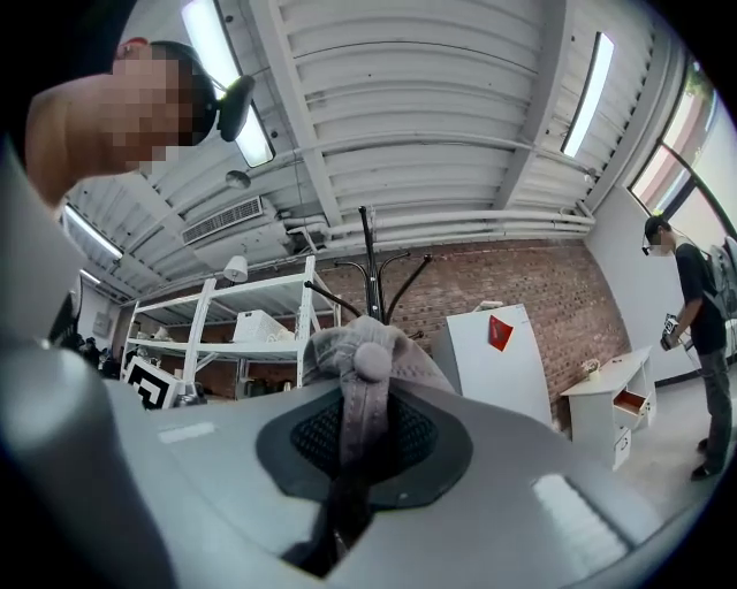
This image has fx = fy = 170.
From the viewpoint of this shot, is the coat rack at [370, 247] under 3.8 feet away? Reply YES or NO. YES
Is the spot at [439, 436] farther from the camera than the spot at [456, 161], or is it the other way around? the spot at [456, 161]
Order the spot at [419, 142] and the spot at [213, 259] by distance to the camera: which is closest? the spot at [419, 142]
